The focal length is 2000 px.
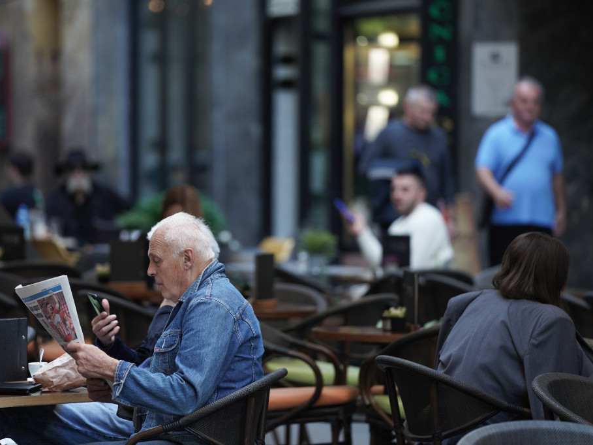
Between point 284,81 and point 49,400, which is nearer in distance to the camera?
point 49,400

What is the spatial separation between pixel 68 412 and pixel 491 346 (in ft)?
5.40

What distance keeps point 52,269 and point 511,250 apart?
7.68 m

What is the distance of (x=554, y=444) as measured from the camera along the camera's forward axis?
5.09m

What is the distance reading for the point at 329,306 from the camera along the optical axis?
13063mm

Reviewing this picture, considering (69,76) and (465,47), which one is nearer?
(465,47)

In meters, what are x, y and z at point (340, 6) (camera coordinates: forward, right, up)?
(22.88, 0.51, 2.46)

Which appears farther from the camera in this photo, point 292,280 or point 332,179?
point 332,179

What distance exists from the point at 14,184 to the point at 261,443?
1679 centimetres

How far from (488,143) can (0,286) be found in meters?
4.46

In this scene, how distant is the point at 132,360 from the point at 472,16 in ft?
38.7

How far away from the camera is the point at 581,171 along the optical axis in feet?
60.4

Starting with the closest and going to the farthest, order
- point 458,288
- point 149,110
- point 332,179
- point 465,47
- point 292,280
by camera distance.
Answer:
point 458,288 → point 292,280 → point 465,47 → point 332,179 → point 149,110

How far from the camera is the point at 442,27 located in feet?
61.1

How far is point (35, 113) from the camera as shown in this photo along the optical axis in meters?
36.5

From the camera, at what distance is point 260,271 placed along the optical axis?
1159 centimetres

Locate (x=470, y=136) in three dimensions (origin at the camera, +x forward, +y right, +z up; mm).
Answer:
(18594, 1617, 796)

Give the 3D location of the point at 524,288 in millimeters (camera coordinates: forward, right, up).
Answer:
(7016, 797, -230)

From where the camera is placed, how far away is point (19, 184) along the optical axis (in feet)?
75.1

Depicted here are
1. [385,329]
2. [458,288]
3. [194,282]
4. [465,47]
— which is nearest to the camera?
[194,282]

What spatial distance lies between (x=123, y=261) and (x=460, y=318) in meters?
5.78

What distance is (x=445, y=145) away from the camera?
1728 cm

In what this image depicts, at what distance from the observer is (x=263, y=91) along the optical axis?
82.6 ft
